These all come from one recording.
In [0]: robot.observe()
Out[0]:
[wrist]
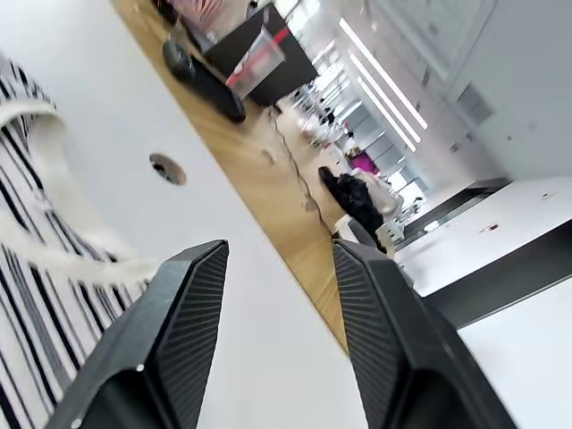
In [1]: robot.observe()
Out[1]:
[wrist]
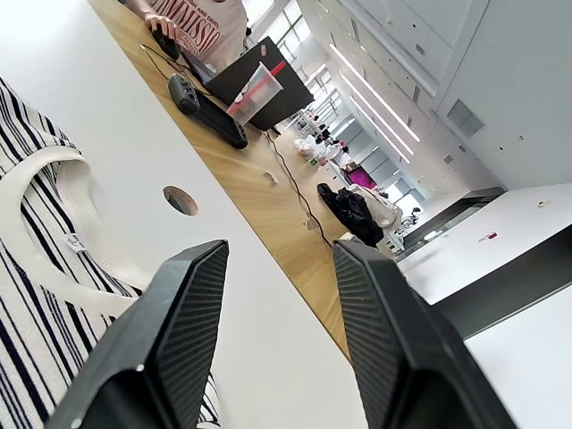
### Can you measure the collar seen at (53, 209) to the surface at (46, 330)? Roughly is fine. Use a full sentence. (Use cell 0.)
The segment joining the collar seen at (53, 209) and the surface at (46, 330) has a length of 0.09 metres.

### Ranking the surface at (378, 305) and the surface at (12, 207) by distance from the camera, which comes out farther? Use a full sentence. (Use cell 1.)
Seen from the camera, of the surface at (378, 305) and the surface at (12, 207) the further one is the surface at (12, 207).

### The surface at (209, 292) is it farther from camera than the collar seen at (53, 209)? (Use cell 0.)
no

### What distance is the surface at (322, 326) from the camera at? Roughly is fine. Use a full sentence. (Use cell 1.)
The estimated depth of the surface at (322, 326) from the camera is 0.41 metres.

